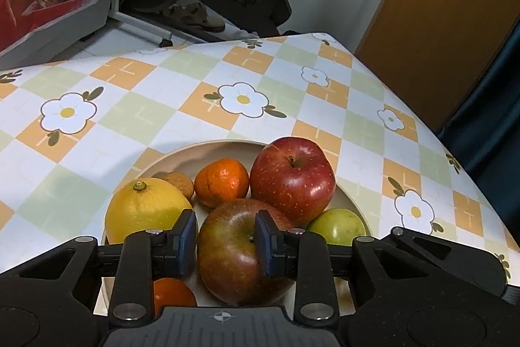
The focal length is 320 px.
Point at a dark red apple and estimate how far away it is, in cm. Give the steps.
Location: (292, 176)
Edge pixels: (258, 154), (330, 199)
Span in the image = √((330 - 258)² + (199 - 154)²) = 85 px
Real span ≈ 5.8 cm
Depth = focal length · real span / span in the image = 320 · 5.8 / 85 = 21.8 cm
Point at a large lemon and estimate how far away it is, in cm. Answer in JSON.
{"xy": [145, 203], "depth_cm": 16.1}
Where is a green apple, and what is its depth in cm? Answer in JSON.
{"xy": [339, 226], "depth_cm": 19.8}
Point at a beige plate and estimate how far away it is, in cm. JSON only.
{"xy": [188, 160], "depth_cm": 23.7}
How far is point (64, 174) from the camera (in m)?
0.231
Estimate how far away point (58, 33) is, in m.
0.905
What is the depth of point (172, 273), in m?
0.101
